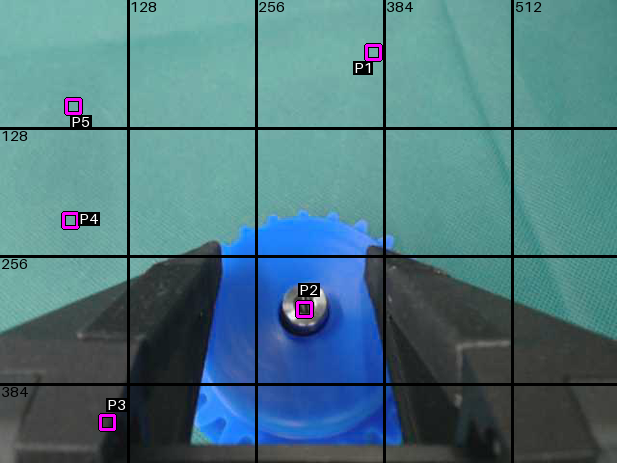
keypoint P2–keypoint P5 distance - 0.156 m
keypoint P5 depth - 0.263 m
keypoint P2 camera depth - 0.165 m
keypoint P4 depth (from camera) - 0.237 m
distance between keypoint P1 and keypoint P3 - 0.223 m
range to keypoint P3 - 0.080 m
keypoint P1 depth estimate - 0.269 m
